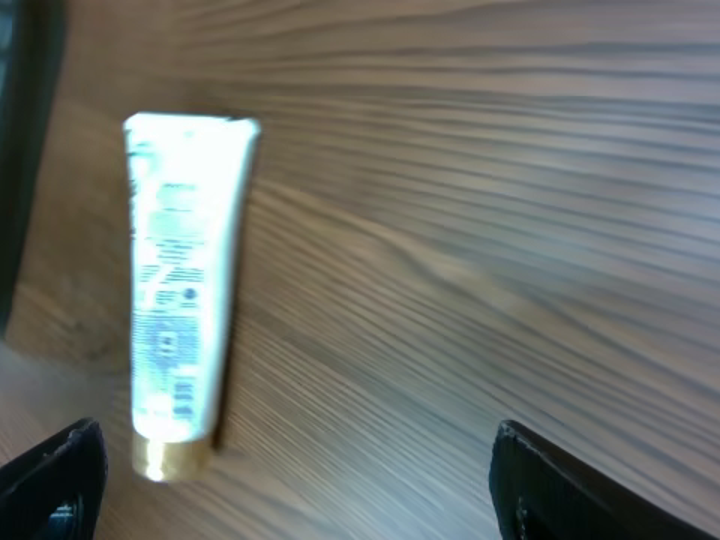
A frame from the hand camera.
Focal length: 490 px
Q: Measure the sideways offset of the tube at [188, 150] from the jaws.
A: 6.5 cm to the left to line up with the tube at [188, 150].
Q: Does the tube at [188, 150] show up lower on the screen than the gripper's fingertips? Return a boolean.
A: False.
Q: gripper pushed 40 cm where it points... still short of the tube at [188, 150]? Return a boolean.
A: false
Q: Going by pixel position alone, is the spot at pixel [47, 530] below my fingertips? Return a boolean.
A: True.
